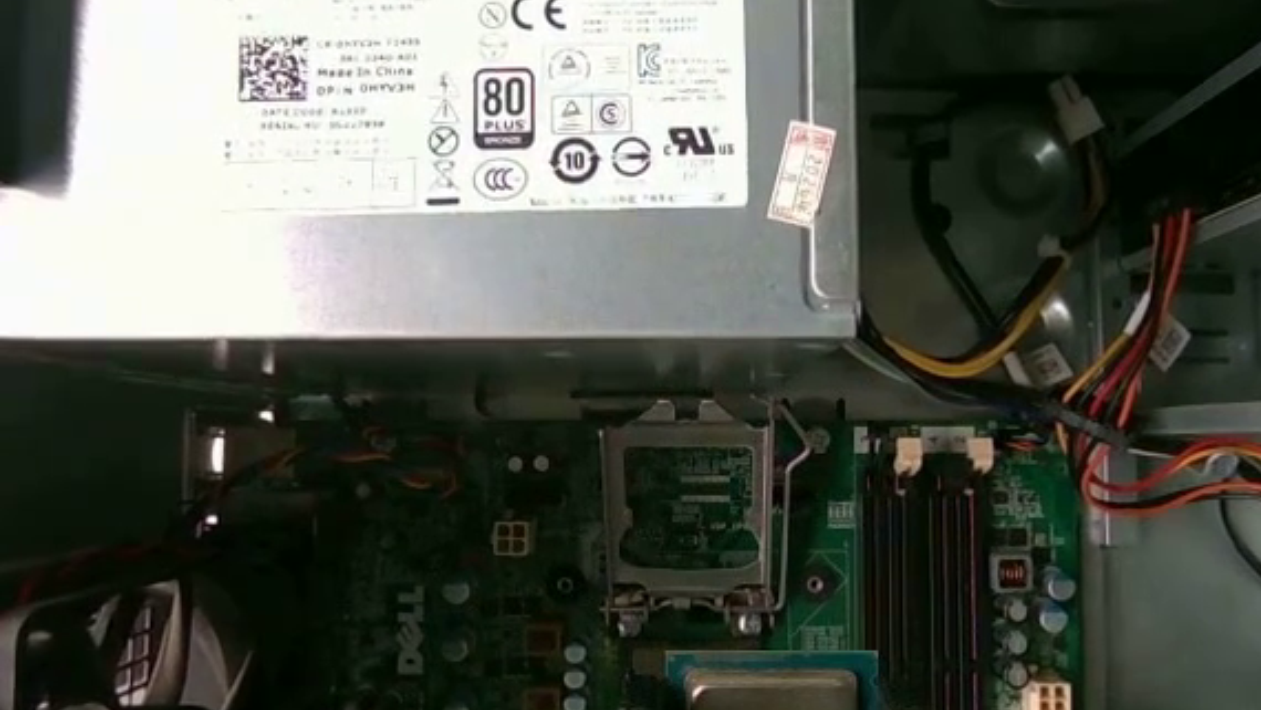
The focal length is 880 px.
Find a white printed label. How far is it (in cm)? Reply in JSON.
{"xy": [425, 69], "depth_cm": 12.8}
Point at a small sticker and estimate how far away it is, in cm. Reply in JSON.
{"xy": [799, 189], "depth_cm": 12.7}
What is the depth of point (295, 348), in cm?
13.9
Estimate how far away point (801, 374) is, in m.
0.275
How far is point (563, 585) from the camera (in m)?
0.261
